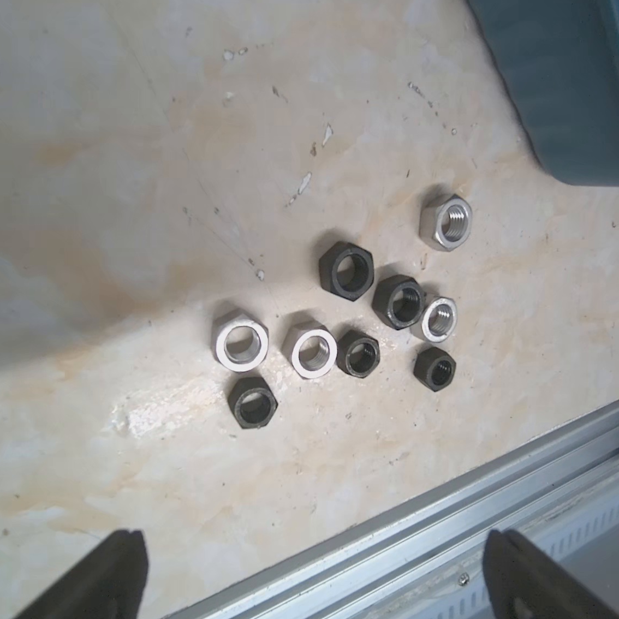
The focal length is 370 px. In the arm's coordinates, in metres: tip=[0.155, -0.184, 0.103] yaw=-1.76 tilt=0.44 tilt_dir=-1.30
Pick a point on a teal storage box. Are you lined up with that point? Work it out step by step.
Teal storage box: pixel (590, 127)
Where the gripper would land: (234, 400)
Gap right in the image ≈ 0.153 m
Gap up in the image ≈ 0.111 m
Image right, in the arm's axes = (cos(yaw), sin(yaw)) = (cos(-1.76), sin(-1.76)) = (-0.188, -0.982)
Image up, in the arm's axes = (-sin(yaw), cos(yaw)) = (0.982, -0.188)
Move = gap right × image right + gap up × image up = 0.153 × (-0.188, -0.982) + 0.111 × (0.982, -0.188) = (0.080, -0.171) m
Goal = tip + move = (0.155, -0.184) + (0.080, -0.171) = (0.235, -0.355) m
Length of the move = √(0.080² + (-0.171)²) = 0.189 m
Lined up (within 0.02 m)? 0.189 ≥ 0.02, so no
